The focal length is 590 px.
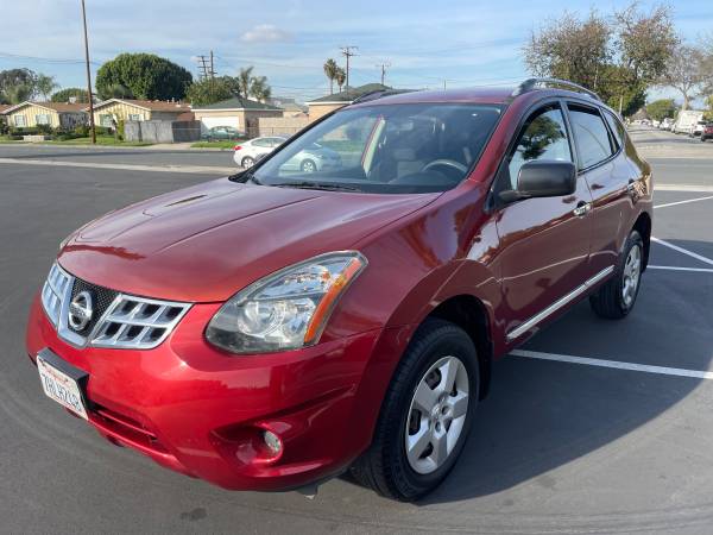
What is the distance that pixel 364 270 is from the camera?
2.13 metres

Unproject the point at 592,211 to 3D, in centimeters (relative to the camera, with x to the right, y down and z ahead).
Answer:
(150, -36, 377)

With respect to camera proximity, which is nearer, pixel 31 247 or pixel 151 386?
pixel 151 386

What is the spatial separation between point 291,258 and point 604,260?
110 inches

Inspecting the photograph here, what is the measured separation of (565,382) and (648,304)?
2.06 meters

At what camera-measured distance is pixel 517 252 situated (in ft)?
9.66

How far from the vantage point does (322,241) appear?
224cm

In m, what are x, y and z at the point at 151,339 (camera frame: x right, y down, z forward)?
(-0.70, 0.24, 2.02)

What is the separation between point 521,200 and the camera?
9.75 ft

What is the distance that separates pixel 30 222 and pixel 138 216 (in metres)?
7.55

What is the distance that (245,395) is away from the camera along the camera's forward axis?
1925 millimetres

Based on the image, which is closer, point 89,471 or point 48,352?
point 48,352

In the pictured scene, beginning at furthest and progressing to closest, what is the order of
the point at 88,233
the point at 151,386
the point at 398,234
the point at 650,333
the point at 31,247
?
the point at 31,247 > the point at 650,333 > the point at 88,233 > the point at 398,234 > the point at 151,386

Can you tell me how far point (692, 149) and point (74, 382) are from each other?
1398 inches

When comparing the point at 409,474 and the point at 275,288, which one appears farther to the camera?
the point at 409,474

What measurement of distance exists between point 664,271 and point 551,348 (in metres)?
2.95

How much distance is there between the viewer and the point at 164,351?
1.97 metres

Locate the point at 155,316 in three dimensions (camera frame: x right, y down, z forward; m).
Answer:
(-0.69, 0.17, 2.04)

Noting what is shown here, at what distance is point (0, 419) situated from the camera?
328 cm

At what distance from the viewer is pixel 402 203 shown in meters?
2.61

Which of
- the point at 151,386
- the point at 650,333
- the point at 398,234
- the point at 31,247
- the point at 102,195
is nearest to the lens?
the point at 151,386

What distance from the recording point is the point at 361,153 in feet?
11.4

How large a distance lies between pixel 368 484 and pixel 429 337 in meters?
0.65
